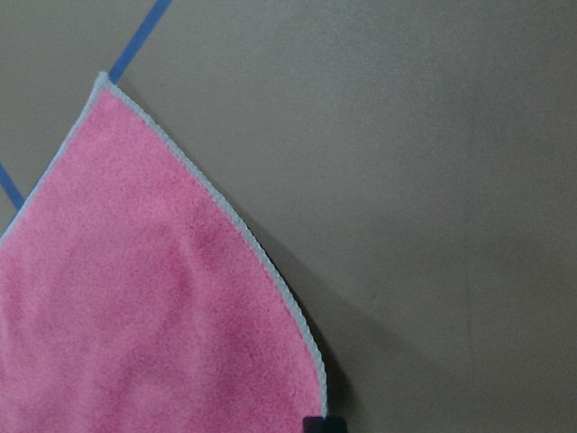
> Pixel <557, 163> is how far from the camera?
Approx. 6.3 inches
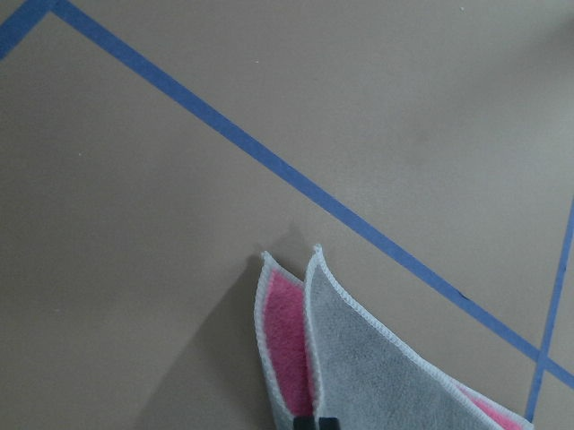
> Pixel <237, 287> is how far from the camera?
Approx. 8.6 inches
